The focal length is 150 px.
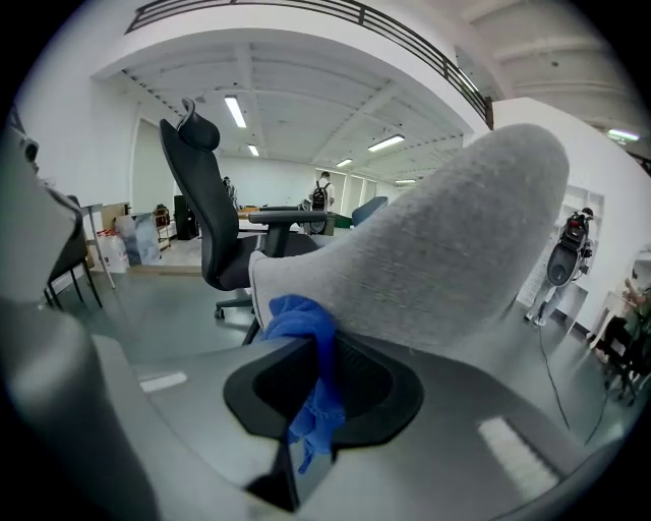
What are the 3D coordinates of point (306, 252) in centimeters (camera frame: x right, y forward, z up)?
(-10.6, 74.1, 2.1)

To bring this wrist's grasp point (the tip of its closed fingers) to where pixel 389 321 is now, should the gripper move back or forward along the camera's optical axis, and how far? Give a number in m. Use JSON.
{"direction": "back", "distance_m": 0.021}

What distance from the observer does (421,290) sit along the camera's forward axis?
76 millimetres

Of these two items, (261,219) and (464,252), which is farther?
(261,219)

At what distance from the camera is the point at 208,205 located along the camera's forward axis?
17.97 inches

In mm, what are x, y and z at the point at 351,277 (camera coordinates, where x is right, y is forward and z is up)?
(14, 89, -12)

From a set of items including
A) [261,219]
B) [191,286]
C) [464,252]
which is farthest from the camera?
[191,286]

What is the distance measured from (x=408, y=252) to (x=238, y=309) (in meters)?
1.081

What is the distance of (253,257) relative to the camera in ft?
0.647

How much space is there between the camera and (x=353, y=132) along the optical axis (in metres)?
3.050

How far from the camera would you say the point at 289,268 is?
4.88 inches

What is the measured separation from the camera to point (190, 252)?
2.268m

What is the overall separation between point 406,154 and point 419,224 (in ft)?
16.917

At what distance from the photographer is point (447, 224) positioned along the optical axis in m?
0.064

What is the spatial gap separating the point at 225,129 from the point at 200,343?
195.96 inches

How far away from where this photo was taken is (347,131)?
113.13 inches

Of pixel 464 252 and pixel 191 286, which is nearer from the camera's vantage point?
pixel 464 252

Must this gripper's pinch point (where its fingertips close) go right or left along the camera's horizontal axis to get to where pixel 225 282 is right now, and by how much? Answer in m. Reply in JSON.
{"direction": "left", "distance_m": 0.370}

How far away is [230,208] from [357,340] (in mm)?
868

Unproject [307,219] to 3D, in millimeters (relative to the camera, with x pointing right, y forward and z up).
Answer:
(-60, 436, 110)

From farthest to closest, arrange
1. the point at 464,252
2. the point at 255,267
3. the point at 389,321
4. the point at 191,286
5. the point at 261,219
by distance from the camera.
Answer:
1. the point at 191,286
2. the point at 261,219
3. the point at 255,267
4. the point at 389,321
5. the point at 464,252

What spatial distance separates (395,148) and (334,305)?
4.857 metres

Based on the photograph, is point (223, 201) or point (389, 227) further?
point (223, 201)

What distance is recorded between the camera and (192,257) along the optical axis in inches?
81.63

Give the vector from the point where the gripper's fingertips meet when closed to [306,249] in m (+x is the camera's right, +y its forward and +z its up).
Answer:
(-0.105, 0.675, 0.090)

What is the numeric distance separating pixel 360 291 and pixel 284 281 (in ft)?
0.223

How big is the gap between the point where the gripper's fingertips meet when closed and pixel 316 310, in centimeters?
1.4
